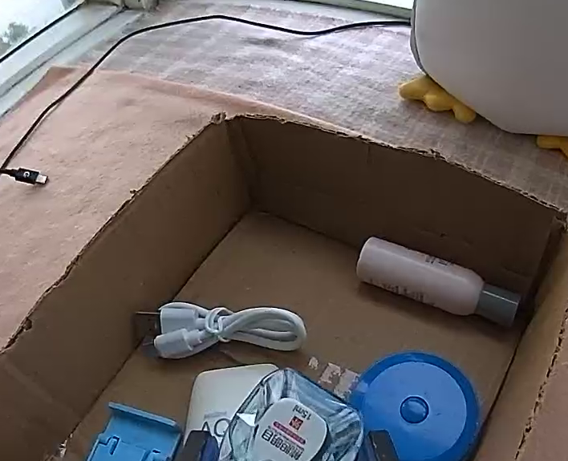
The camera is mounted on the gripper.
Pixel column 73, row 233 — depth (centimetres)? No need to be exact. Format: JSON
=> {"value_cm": 29}
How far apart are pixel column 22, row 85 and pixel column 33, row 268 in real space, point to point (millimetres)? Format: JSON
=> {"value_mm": 265}
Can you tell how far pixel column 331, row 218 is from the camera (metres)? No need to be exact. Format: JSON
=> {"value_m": 0.24}
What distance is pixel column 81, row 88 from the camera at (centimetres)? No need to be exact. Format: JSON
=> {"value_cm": 41}
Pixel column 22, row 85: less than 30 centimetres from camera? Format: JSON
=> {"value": false}
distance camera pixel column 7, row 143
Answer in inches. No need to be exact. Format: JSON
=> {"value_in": 15}
